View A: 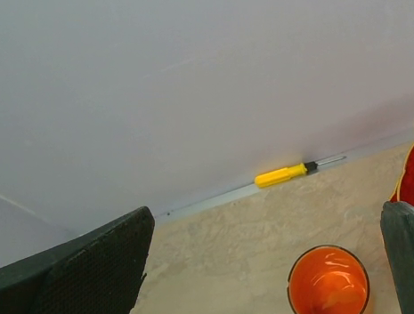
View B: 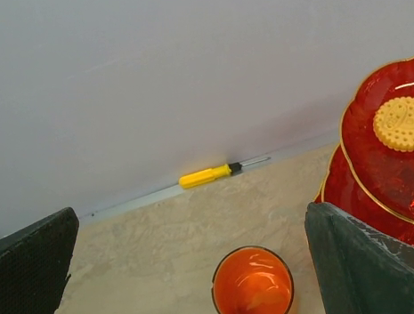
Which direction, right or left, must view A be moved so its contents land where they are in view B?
left
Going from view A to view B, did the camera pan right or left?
right
